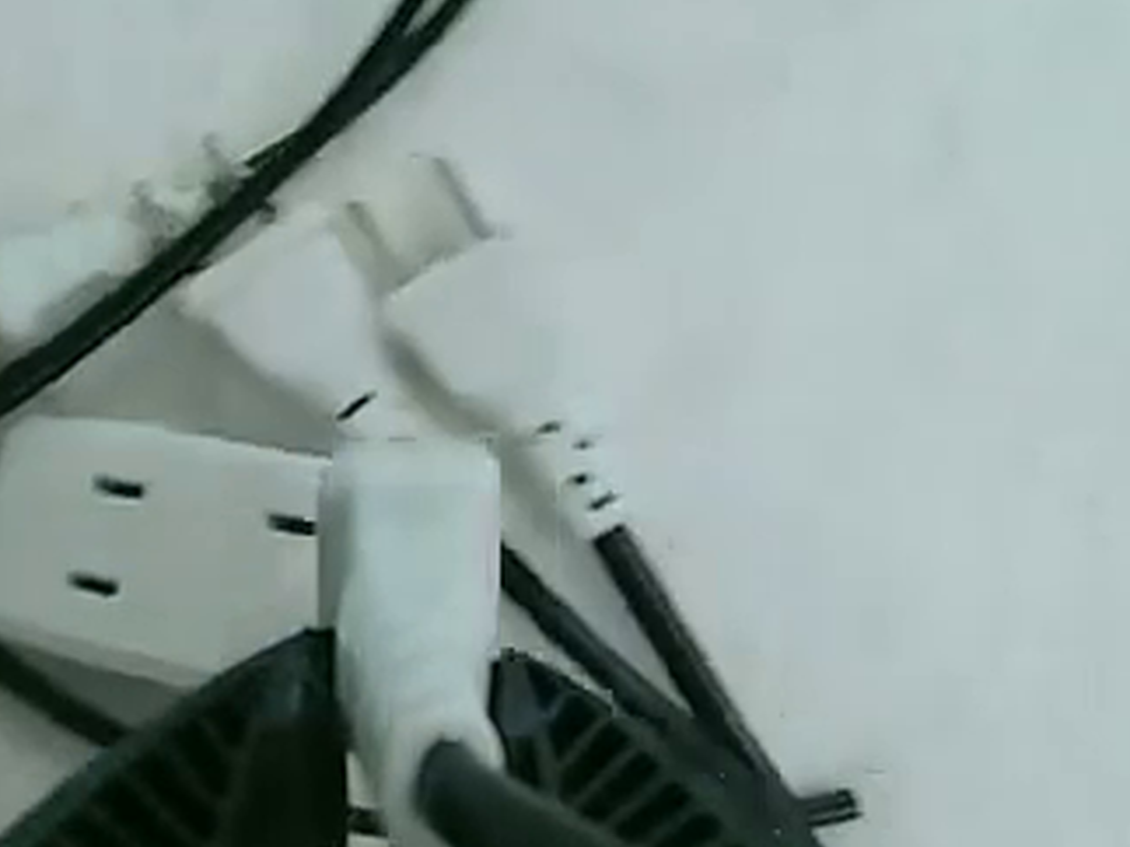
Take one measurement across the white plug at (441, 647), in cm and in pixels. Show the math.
Real span ≈ 1.3 cm
Opposite edges: (337, 647), (498, 647)
Span in pixels = 498 − 337 = 161 px
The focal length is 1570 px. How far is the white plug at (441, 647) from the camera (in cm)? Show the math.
Distance from the camera = focal length × real span / span in pixels = 1570 × 1.3 / 161 = 12.7 cm
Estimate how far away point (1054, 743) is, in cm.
19.1
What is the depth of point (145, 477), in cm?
18.2
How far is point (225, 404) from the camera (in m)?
0.21
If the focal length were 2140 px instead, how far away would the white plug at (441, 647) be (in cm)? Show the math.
Distance from the camera = focal length × real span / span in pixels = 2140 × 1.3 / 161 = 17.3 cm
